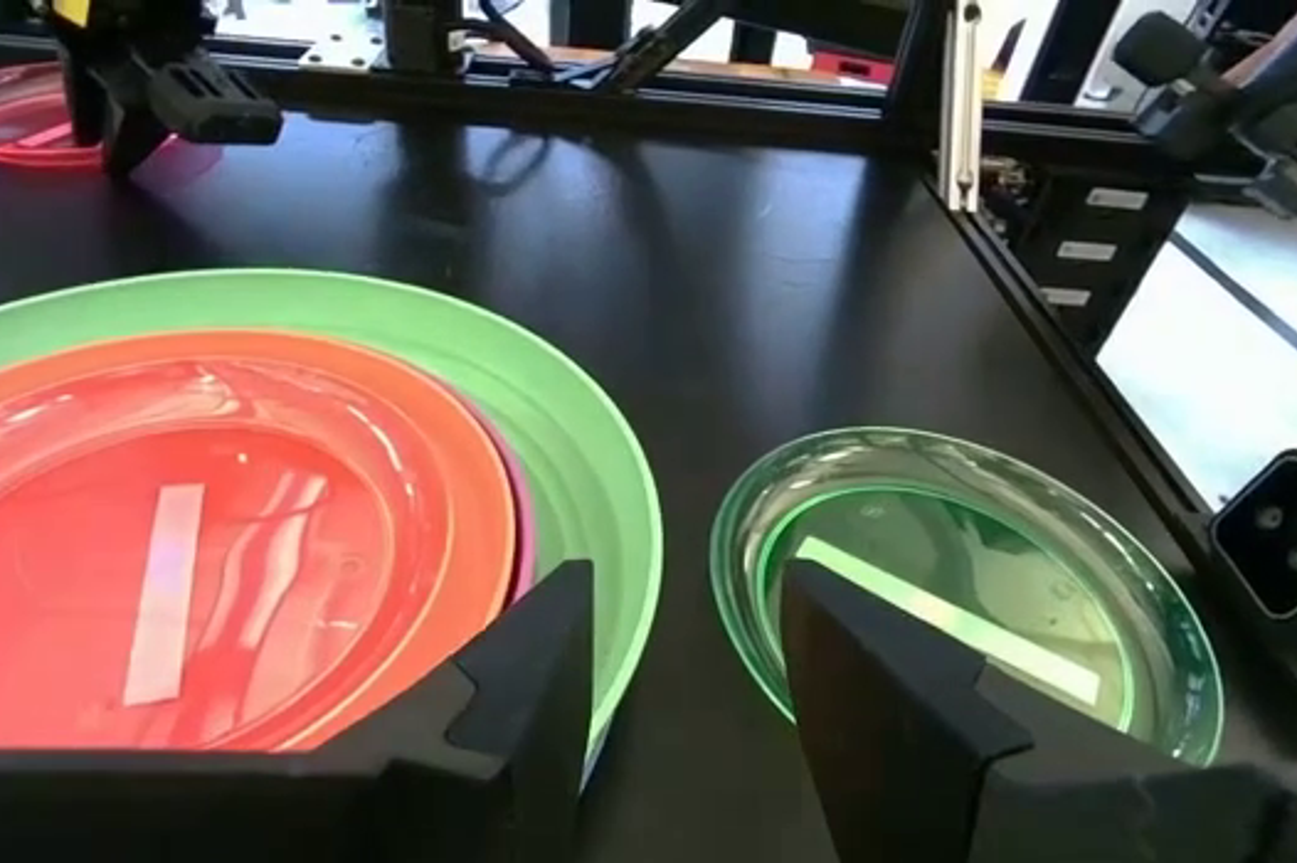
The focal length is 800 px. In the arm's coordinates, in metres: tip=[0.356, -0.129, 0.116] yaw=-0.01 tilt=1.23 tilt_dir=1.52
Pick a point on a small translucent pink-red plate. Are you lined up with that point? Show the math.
Small translucent pink-red plate: at (134, 593)
Spot straight below the gripper: below the picture
Error right in the picture: about -0.124 m
Error up in the picture: about 0.062 m
Picture right, in the arm's axes = (cos(yaw), sin(yaw)) = (cos(-0.01), sin(-0.01)) = (1.000, -0.010)
Picture up, in the arm's axes = (-sin(yaw), cos(yaw)) = (0.010, 1.000)
Move = error right * picture right + error up * picture up = -0.124 * (1.000, -0.010) + 0.062 * (0.010, 1.000) = (-0.123, 0.063) m
Goal = tip + move = (0.356, -0.129) + (-0.123, 0.063) = (0.233, -0.066) m
Length of the move = sqrt((-0.123)^2 + 0.063^2) = 0.138 m
Lined up (within 0.02 m)? 0.138 >= 0.02, so no
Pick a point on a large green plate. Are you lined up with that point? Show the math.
Large green plate: at (556, 422)
Spot straight below the gripper: below the picture
Error right in the picture: about -0.020 m
Error up in the picture: about 0.148 m
Picture right, in the arm's axes = (cos(yaw), sin(yaw)) = (cos(-0.01), sin(-0.01)) = (1.000, -0.010)
Picture up, in the arm's axes = (-sin(yaw), cos(yaw)) = (0.010, 1.000)
Move = error right * picture right + error up * picture up = -0.020 * (1.000, -0.010) + 0.148 * (0.010, 1.000) = (-0.019, 0.148) m
Goal = tip + move = (0.356, -0.129) + (-0.019, 0.148) = (0.337, 0.019) m
Length of the move = sqrt((-0.019)^2 + 0.148^2) = 0.149 m
Lined up (within 0.02 m)? 0.149 >= 0.02, so no
